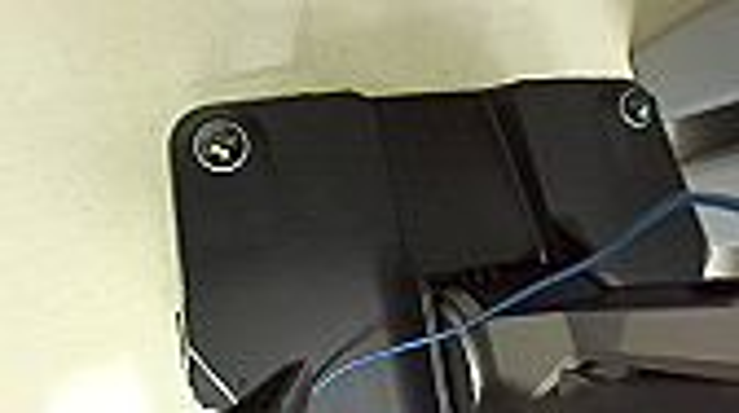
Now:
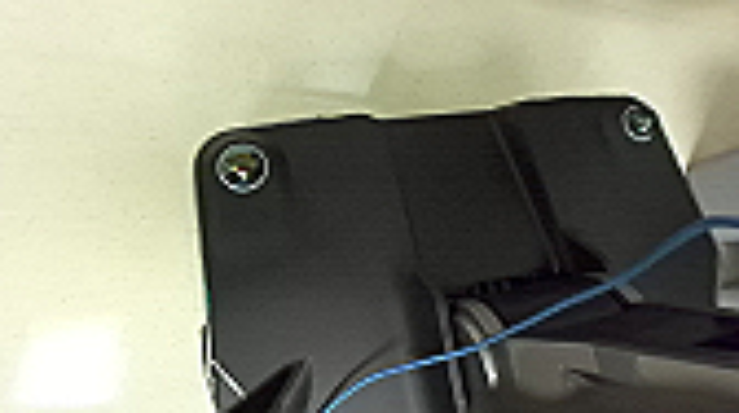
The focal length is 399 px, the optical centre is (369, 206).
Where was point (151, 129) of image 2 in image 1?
[128, 97]
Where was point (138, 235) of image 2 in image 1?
[116, 209]
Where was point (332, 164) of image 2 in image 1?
[317, 144]
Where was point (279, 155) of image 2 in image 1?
[261, 134]
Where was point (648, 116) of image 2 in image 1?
[647, 102]
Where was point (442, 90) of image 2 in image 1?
[436, 64]
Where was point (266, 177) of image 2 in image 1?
[246, 157]
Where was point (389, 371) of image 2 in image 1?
[368, 357]
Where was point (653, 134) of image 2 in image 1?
[649, 120]
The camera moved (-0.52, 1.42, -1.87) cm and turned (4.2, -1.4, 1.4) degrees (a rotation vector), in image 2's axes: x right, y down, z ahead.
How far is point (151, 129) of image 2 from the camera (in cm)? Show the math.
Same point in image 1: (128, 97)
Lens distortion: small
Corrected for the turn = (128, 97) rotated by (-4.2, 1.4, -1.4) degrees = (143, 135)
Parallax in x = 143 - 151 = -8 px, too small to triangulate
Depth ≈ 70.8 cm
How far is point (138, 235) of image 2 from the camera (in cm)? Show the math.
Same point in image 1: (116, 209)
Lens distortion: small
Corrected for the turn = (116, 209) rotated by (-4.2, 1.4, -1.4) degrees = (129, 244)
Parallax in x = 129 - 138 = -9 px, too small to triangulate
Depth ≈ 66.8 cm
